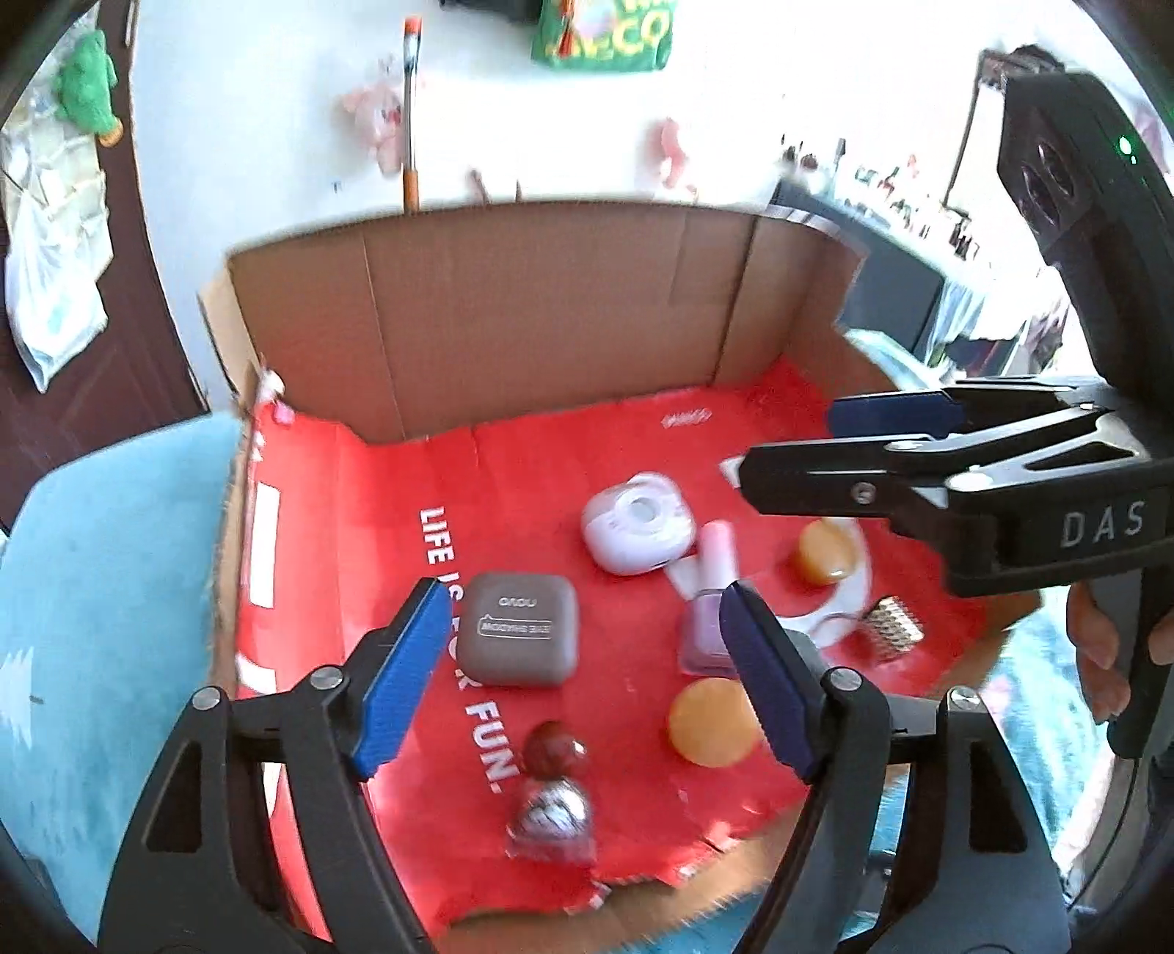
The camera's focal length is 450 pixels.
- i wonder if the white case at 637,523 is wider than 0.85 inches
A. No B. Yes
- B.
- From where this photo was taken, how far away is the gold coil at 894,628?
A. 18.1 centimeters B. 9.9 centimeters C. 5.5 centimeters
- A.
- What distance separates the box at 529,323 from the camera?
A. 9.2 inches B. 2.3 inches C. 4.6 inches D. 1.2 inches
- A.
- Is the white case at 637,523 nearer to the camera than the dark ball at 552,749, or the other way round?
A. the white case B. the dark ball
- B.
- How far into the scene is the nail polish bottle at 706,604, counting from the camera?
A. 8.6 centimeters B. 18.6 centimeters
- B.
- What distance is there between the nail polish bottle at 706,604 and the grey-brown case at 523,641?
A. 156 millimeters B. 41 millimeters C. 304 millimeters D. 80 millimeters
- D.
